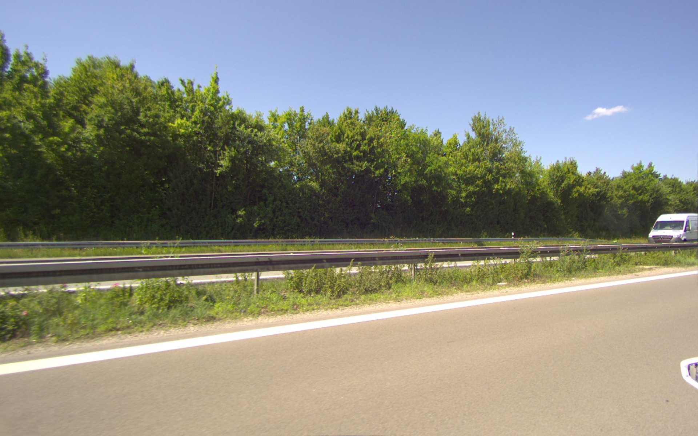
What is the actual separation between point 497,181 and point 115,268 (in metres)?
41.5

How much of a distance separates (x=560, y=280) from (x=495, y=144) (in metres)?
36.1

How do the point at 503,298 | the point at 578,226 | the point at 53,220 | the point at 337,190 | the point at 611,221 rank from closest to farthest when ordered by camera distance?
the point at 503,298 → the point at 53,220 → the point at 337,190 → the point at 578,226 → the point at 611,221

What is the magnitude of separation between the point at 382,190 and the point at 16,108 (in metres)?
29.4

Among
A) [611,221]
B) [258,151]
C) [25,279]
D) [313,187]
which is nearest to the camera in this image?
[25,279]

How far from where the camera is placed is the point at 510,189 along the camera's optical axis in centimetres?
4573

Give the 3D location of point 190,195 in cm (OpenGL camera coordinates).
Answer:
(-1187, 176, -2636)

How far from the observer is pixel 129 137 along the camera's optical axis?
23.7 metres

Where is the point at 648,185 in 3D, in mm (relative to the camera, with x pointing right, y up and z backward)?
(51889, 5924, -62620)

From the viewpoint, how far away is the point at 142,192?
83.9 ft

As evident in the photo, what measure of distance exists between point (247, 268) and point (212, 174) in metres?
22.7

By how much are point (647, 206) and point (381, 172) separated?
191ft

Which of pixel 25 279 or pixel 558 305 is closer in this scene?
pixel 25 279

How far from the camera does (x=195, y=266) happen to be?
6223 mm

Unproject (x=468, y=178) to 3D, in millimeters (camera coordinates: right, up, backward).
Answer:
(13752, 4702, -42034)

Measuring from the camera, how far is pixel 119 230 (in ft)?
80.3

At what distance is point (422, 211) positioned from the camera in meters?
38.3

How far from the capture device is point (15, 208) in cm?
2194

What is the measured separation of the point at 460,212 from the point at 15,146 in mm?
38302

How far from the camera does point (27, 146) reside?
2155cm

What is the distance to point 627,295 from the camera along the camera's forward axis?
7.41m

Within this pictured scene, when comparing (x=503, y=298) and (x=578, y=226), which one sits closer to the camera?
(x=503, y=298)

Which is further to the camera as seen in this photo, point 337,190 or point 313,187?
point 337,190
